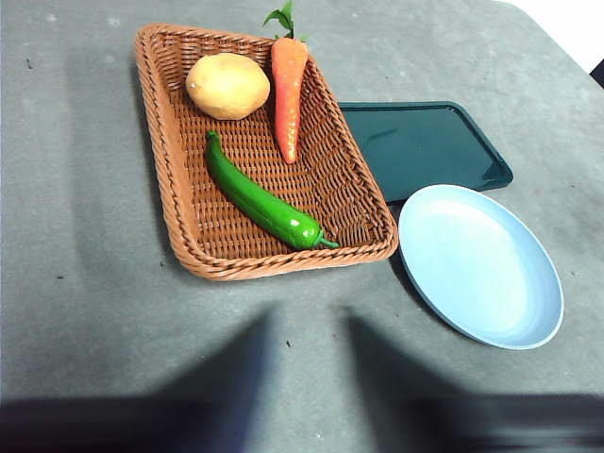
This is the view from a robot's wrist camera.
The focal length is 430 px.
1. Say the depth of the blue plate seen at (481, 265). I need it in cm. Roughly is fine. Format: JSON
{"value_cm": 48}
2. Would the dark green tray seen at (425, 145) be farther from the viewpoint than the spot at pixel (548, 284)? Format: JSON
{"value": true}
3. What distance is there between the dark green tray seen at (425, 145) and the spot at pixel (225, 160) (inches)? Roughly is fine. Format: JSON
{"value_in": 11}
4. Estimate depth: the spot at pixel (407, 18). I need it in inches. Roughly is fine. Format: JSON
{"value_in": 31}
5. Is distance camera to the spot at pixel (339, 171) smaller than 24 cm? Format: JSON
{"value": false}
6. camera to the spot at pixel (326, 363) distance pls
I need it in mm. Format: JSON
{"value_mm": 350}
